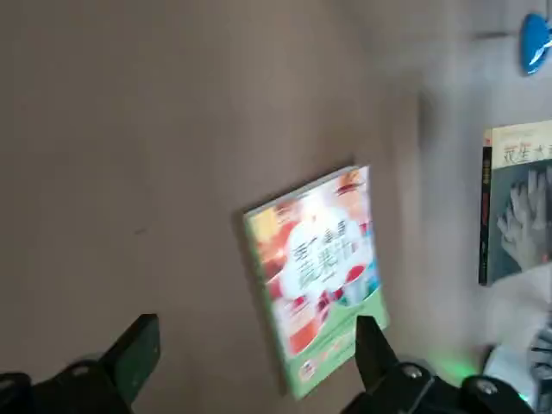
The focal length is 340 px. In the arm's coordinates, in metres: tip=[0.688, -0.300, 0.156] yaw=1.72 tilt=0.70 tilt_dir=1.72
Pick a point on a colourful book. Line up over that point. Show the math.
Colourful book: at (311, 237)
Spot straight below the gripper: (147, 254)
Offset right in the picture ≈ 0.179 m
Offset up in the picture ≈ -0.008 m, ignoring height (the point only appears above the landing spot because of the viewpoint)
Picture right, in the arm's axes = (cos(yaw), sin(yaw)) = (cos(1.72), sin(1.72)) = (-0.149, 0.989)
Picture up, in the arm's axes = (-sin(yaw), cos(yaw)) = (-0.989, -0.149)
Move = offset right * picture right + offset up * picture up = 0.179 * (-0.149, 0.989) + (-0.008) * (-0.989, -0.149) = (-0.019, 0.178) m
New position = tip + move = (0.688, -0.300) + (-0.019, 0.178) = (0.669, -0.122) m
Length of the move = sqrt((-0.019)^2 + 0.178^2) = 0.179 m
Lined up already (within 0.02 m)? 0.179 >= 0.02, so no
